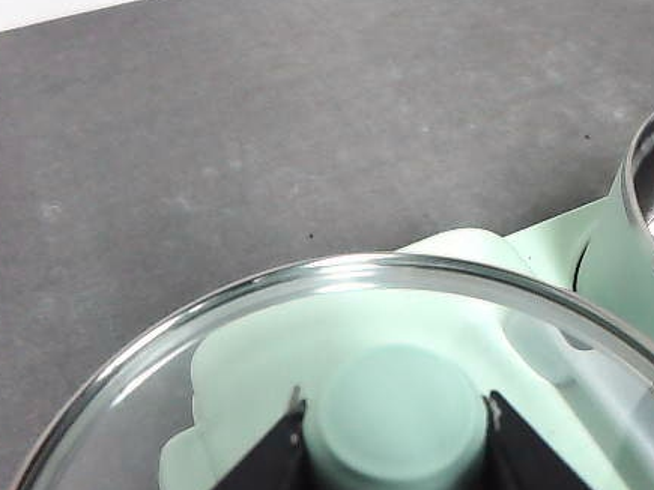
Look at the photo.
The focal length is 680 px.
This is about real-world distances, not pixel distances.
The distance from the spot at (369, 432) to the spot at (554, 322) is 4 inches.
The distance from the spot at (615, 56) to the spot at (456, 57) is 5 inches.
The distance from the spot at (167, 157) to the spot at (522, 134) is 10 inches.
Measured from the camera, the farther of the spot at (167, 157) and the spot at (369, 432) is the spot at (167, 157).
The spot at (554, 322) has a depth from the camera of 7 inches.
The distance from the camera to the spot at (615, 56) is 22 inches.
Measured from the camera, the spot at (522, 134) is 19 inches away.
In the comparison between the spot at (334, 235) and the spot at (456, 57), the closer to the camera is the spot at (334, 235).
